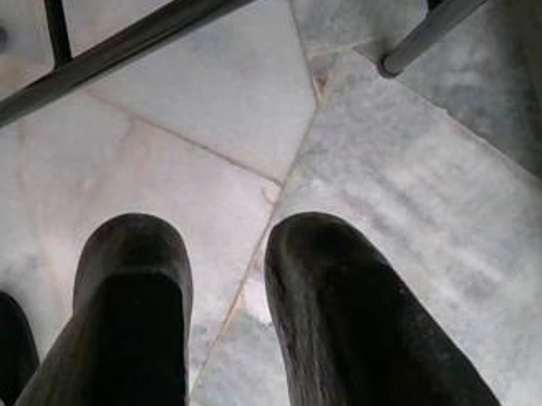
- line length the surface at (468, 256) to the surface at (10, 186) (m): 0.464
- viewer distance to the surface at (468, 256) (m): 0.719
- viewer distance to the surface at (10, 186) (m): 0.608
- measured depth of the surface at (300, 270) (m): 0.083
